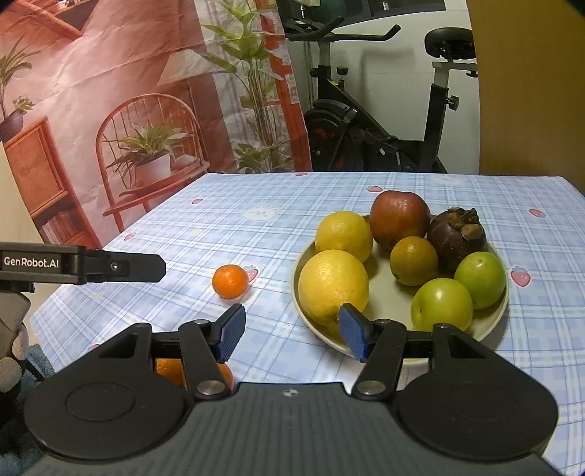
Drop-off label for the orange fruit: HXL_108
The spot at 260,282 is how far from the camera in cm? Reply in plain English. The estimated depth of the spot at 260,282 from the camera is 28.6 centimetres.
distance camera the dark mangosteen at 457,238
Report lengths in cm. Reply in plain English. The picture puts the dark mangosteen at 457,238 at a depth of 19.9 centimetres.
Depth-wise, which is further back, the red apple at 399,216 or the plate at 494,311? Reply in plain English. Between the plate at 494,311 and the red apple at 399,216, the one that lies farther from the camera is the red apple.
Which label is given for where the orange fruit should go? The orange fruit should go to HXL_108.
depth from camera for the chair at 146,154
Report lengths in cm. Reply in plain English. In camera coordinates, the chair at 146,154 has a depth of 85.7 centimetres.
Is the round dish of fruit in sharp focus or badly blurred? In sharp focus
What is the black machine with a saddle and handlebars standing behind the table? An exercise bike
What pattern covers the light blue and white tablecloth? It has a checked pattern with small red fruit-like prints scattered over it.
